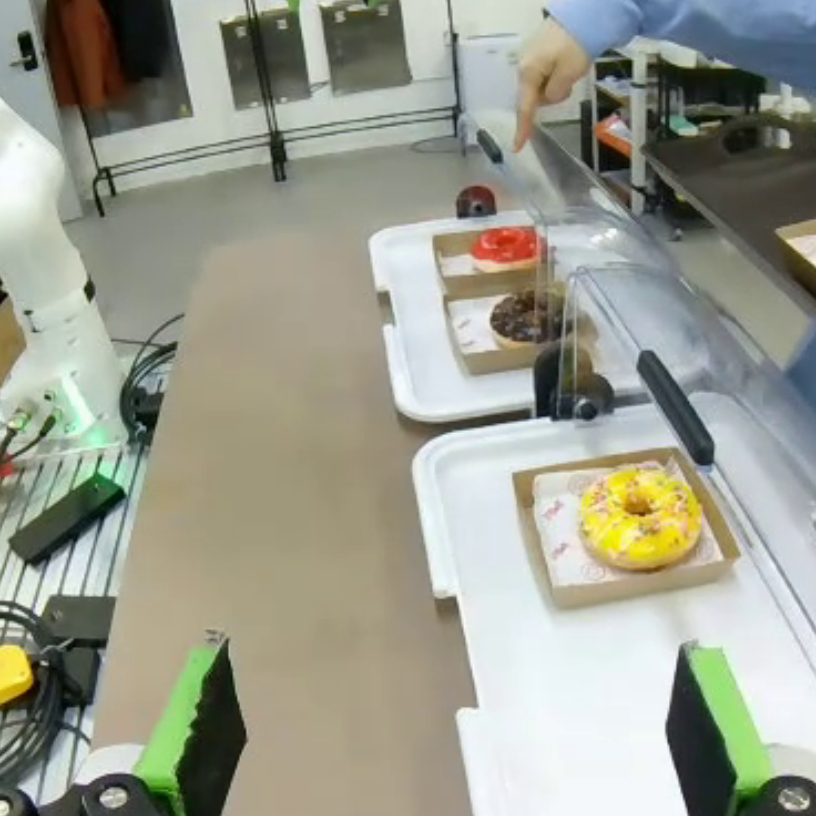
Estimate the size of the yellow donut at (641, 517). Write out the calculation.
True span: about 9.2 cm
Opposite edges: (579, 518), (701, 518)
Span in pixels = 701 - 579 = 122 px
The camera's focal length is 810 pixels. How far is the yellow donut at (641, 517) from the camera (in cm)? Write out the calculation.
Depth = focal length * true span / span in pixels = 810 * 9.2 / 122 = 61.1 cm
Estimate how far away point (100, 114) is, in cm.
366.2
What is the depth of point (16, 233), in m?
0.85
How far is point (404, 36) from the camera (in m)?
3.78
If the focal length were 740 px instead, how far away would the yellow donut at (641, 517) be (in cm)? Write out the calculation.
Depth = focal length * true span / span in pixels = 740 * 9.2 / 122 = 55.8 cm
